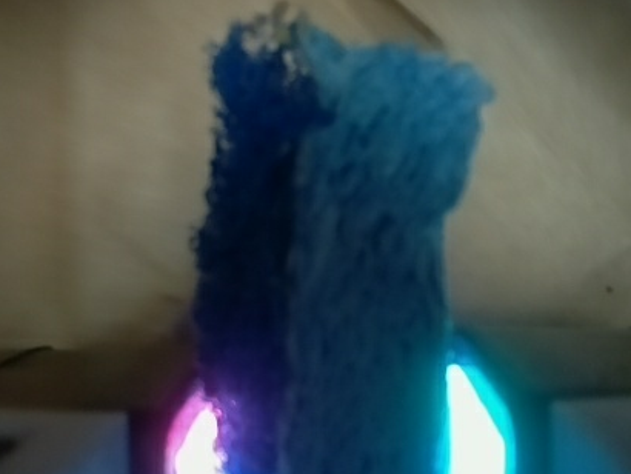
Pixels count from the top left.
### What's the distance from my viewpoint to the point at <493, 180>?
approx. 7.5 cm

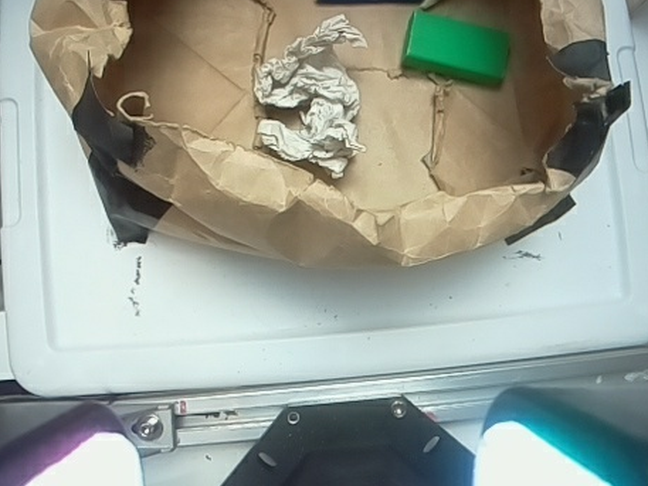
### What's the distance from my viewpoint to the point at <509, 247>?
approx. 28.8 cm

